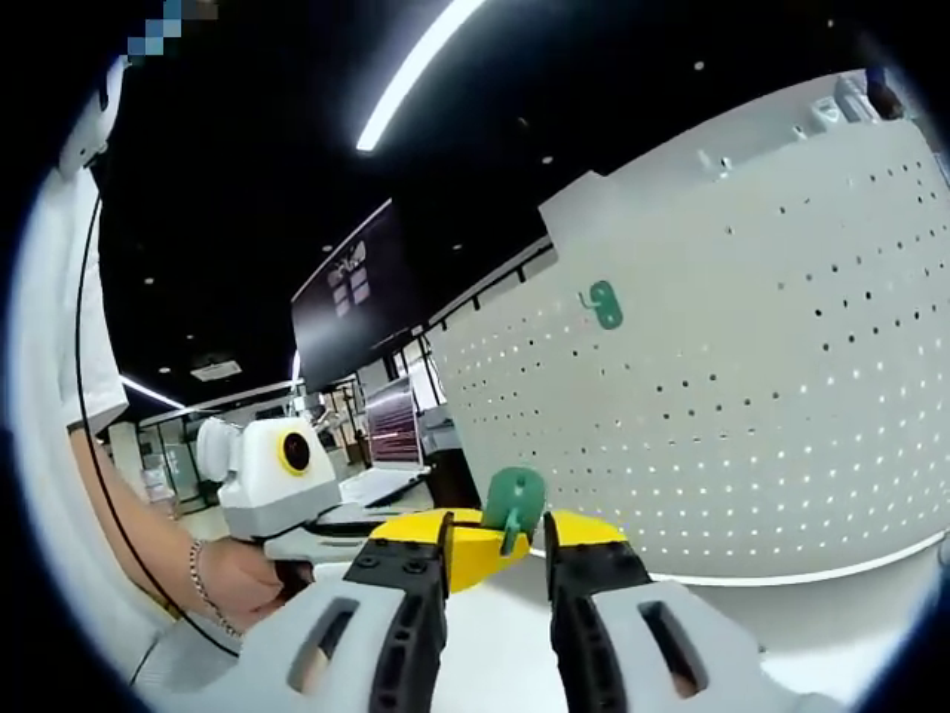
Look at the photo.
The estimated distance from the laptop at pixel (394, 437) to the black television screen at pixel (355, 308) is thirty-seven centimetres.
